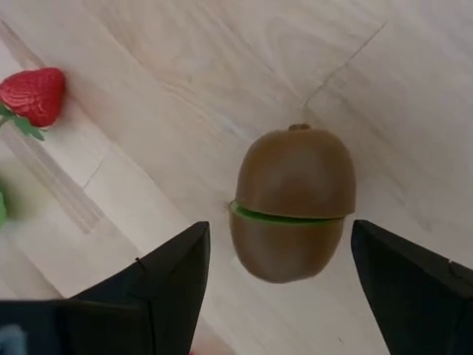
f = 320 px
Pushing the toy strawberry at [26, 102] leftward: does that bring it nearer the image centre? Answer: no
In the camera's view, should the gripper head left or right to get from the toy strawberry at [26, 102] to the toy kiwi at [293, 203]? Answer: right
